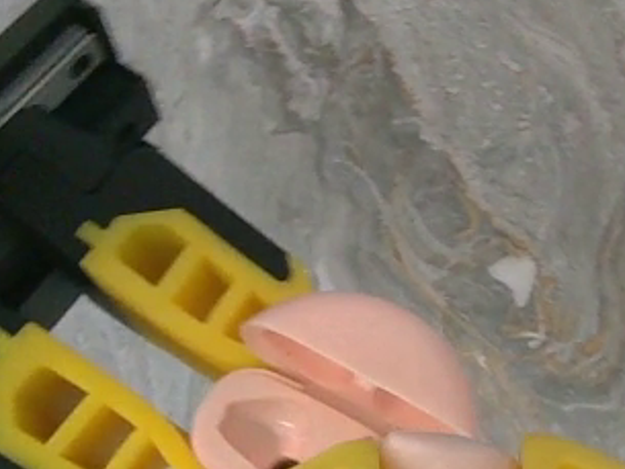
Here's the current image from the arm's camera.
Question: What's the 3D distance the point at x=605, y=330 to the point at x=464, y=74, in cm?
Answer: 13.7 centimeters

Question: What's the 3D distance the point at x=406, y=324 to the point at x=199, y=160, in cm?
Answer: 26.2 centimeters

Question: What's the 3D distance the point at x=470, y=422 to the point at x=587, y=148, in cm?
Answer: 23.0 centimeters

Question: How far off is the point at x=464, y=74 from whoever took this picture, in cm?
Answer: About 36.7 centimeters.

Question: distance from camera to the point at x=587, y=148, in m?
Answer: The depth is 0.335 meters.

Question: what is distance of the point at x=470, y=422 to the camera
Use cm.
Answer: Its depth is about 13.6 centimeters.

